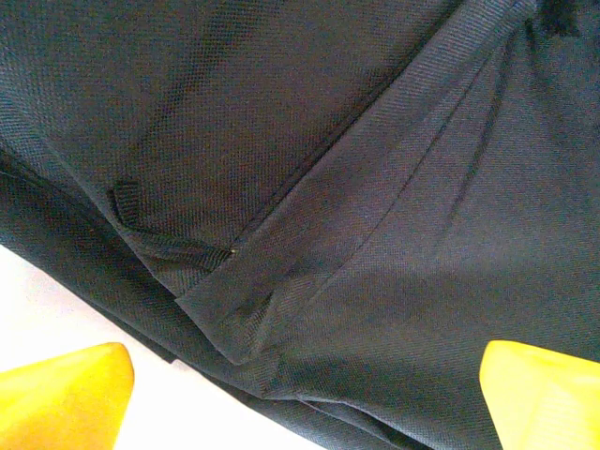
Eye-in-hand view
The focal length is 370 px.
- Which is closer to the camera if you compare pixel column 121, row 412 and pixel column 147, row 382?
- Pixel column 121, row 412
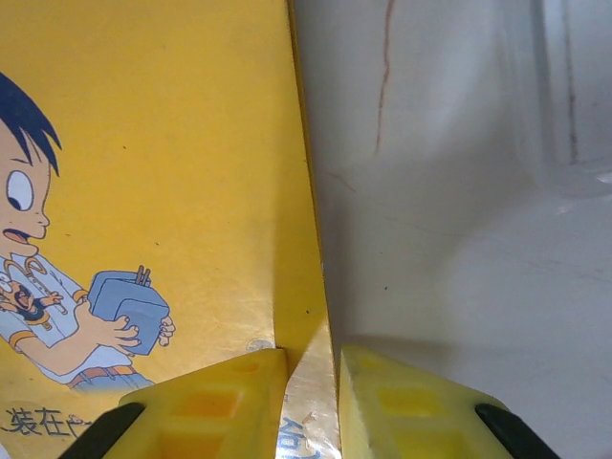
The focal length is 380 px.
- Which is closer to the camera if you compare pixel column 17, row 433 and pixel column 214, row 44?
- Pixel column 214, row 44
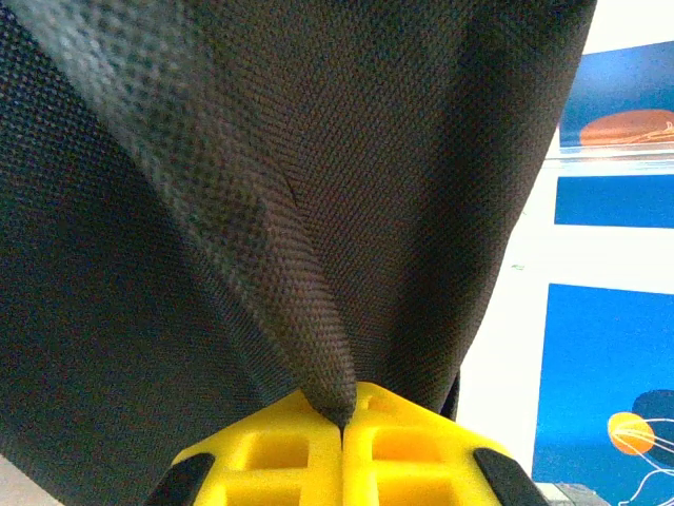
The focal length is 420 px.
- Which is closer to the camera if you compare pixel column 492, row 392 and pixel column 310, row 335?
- Pixel column 310, row 335
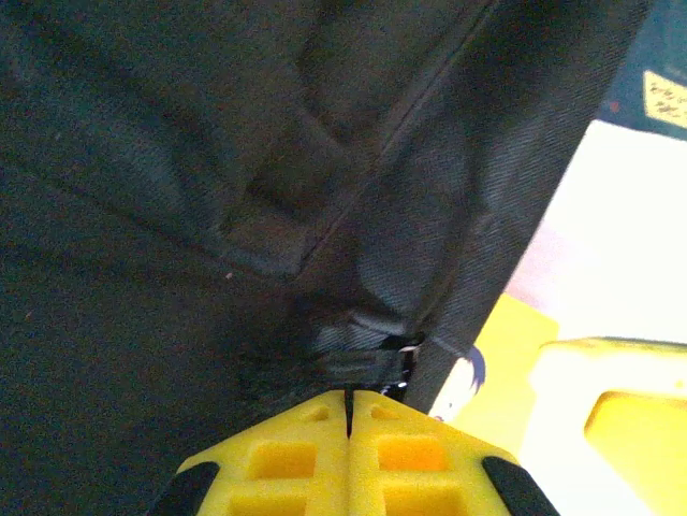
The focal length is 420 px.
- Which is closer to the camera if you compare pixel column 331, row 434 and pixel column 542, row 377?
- Pixel column 331, row 434
